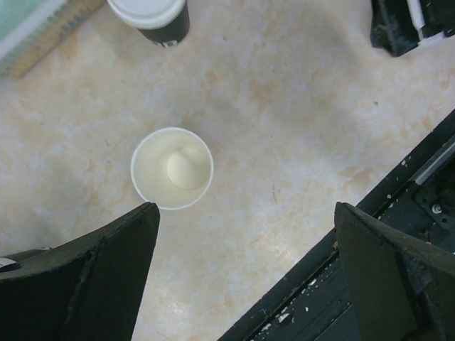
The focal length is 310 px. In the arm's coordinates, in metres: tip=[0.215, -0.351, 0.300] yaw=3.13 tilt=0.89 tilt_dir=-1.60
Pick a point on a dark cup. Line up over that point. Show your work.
Dark cup: at (166, 37)
Going straight down, the gripper lands at: (242, 188)
Offset right in the image ≈ -0.095 m
Offset up in the image ≈ 0.190 m
Image right, in the arm's axes = (cos(yaw), sin(yaw)) = (cos(3.13), sin(3.13)) = (-1.000, 0.012)
Image up, in the arm's axes = (-sin(yaw), cos(yaw)) = (-0.012, -1.000)
Move = offset right · image right + offset up · image up = -0.095 · (-1.000, 0.012) + 0.190 · (-0.012, -1.000) = (0.093, -0.191) m
New position = tip + move = (0.215, -0.351) + (0.093, -0.191) = (0.308, -0.542) m
Distance to move = √(0.093² + (-0.191)²) = 0.212 m
Already lined up (within 0.02 m)? 0.212 ≥ 0.02, so no
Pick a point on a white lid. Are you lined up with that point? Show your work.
White lid: at (146, 14)
Going straight down, the gripper lands at: (242, 188)
Offset right in the image ≈ -0.101 m
Offset up in the image ≈ 0.187 m
Image right, in the arm's axes = (cos(yaw), sin(yaw)) = (cos(3.13), sin(3.13)) = (-1.000, 0.012)
Image up, in the arm's axes = (-sin(yaw), cos(yaw)) = (-0.012, -1.000)
Move = offset right · image right + offset up · image up = -0.101 · (-1.000, 0.012) + 0.187 · (-0.012, -1.000) = (0.099, -0.188) m
New position = tip + move = (0.215, -0.351) + (0.099, -0.188) = (0.314, -0.539) m
Distance to move = √(0.099² + (-0.188)²) = 0.212 m
Lined up (within 0.02 m)? 0.212 ≥ 0.02, so no
